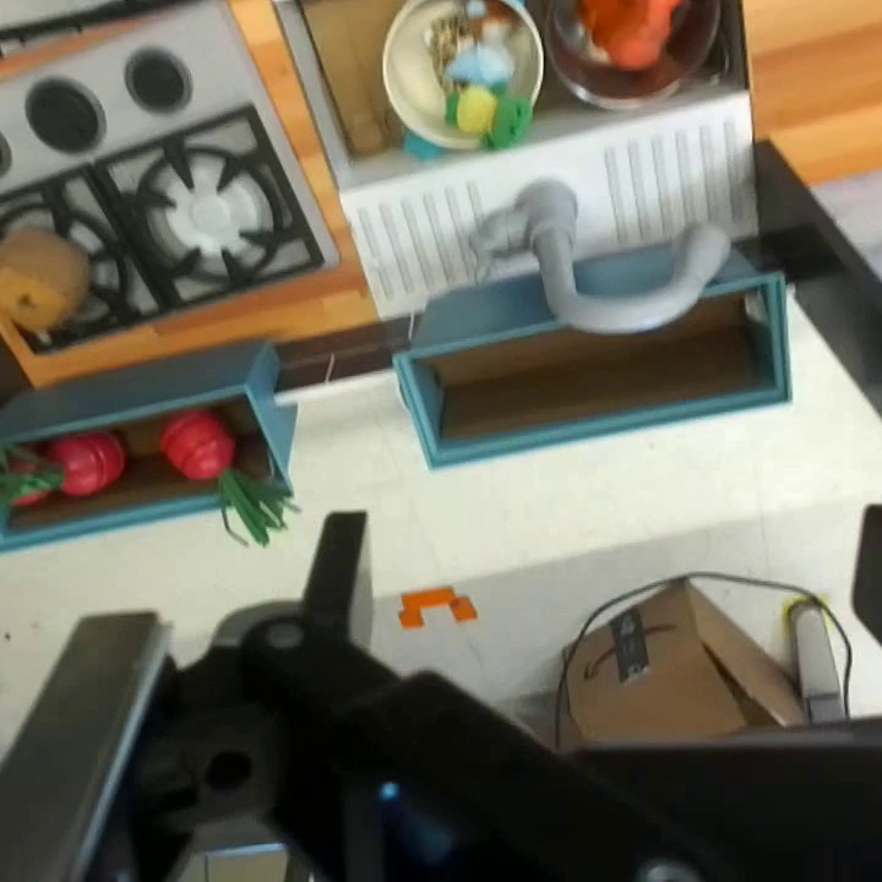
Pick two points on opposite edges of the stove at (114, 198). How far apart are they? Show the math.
Real size ≈ 21.1 cm
Edges: (58, 59), (162, 315)
Size in pixels = sqrt((162 - 58)^2 + (315 - 59)^2) = 276 px
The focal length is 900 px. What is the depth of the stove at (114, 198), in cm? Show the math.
Distance from the camera = focal length * real size / size in pixels = 900 * 21.1 / 276 = 68.8 cm
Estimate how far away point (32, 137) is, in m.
0.694
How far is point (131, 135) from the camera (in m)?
0.690
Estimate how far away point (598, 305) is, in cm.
57.5
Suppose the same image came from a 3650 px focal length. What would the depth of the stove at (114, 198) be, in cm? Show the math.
Distance from the camera = focal length * real size / size in pixels = 3650 * 21.1 / 276 = 279.0 cm
